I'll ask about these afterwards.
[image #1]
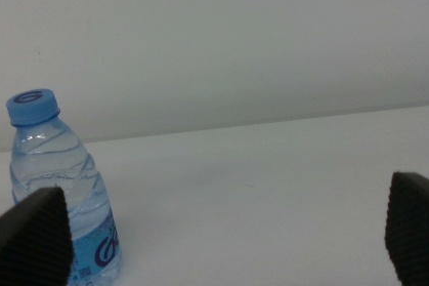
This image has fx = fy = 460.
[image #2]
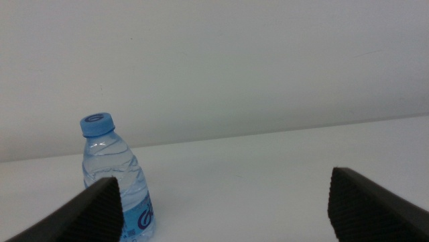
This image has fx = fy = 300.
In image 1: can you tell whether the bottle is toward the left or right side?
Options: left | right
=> left
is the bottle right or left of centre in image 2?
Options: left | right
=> left
